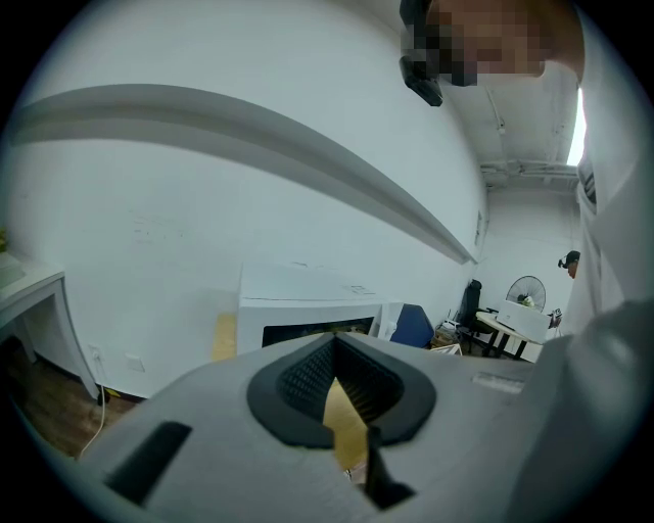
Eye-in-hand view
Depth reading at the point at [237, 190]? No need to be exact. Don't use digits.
fifty-one centimetres
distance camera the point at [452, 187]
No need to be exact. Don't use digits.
one hundred six centimetres
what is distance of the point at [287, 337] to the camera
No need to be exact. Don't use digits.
twenty-six centimetres
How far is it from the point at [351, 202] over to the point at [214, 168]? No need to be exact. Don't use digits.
sixty-four centimetres
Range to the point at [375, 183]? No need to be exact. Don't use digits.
seventy-six centimetres
